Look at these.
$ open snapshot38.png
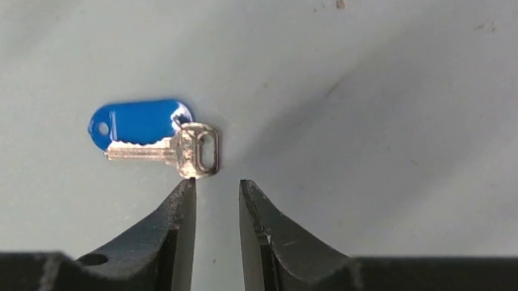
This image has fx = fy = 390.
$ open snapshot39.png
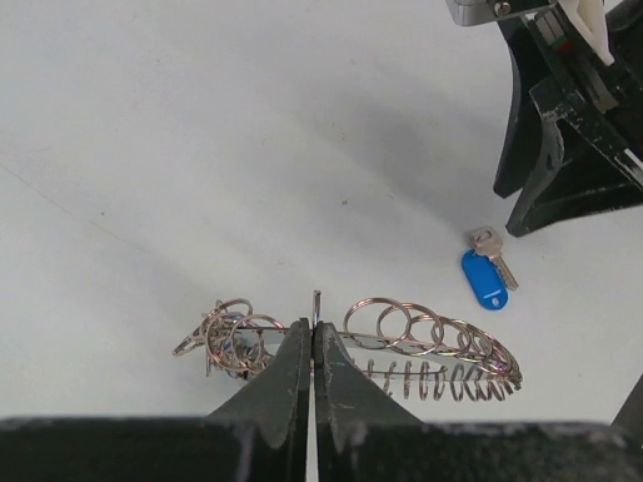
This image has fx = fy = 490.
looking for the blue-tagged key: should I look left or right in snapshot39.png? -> Right.
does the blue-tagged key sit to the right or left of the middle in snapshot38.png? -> Left.
